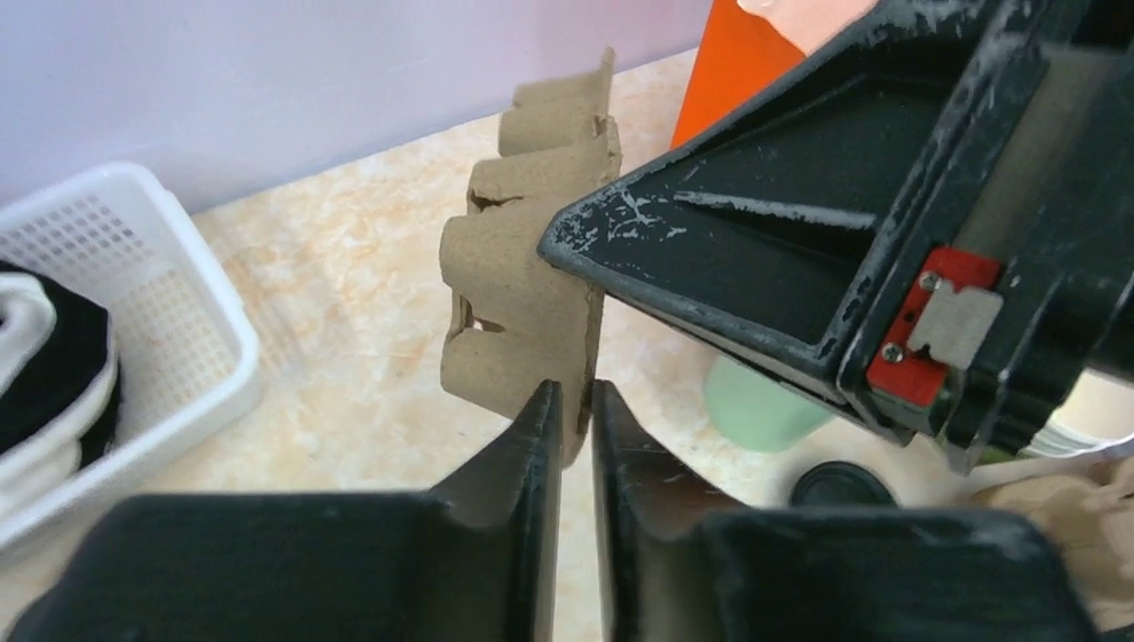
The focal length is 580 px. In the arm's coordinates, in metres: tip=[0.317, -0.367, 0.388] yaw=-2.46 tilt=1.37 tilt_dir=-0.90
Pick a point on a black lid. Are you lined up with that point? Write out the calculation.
Black lid: at (836, 484)
Going straight down, the gripper lands at: (575, 408)
Error right in the image ≈ 0.234 m
Error up in the image ≈ 0.056 m (measured parallel to the ground, though from here the point appears below the landing spot)
Image right, in the arm's axes = (cos(yaw), sin(yaw)) = (cos(-2.46), sin(-2.46)) = (-0.777, -0.630)
Image up, in the arm's axes = (-sin(yaw), cos(yaw)) = (0.630, -0.777)
Move = error right × image right + error up × image up = 0.234 × (-0.777, -0.630) + 0.056 × (0.630, -0.777) = (-0.147, -0.191) m
Target = tip + move = (0.317, -0.367) + (-0.147, -0.191) = (0.170, -0.558) m
Distance to move = √((-0.147)² + (-0.191)²) = 0.241 m
Lined up (within 0.02 m)? 0.241 ≥ 0.02, so no
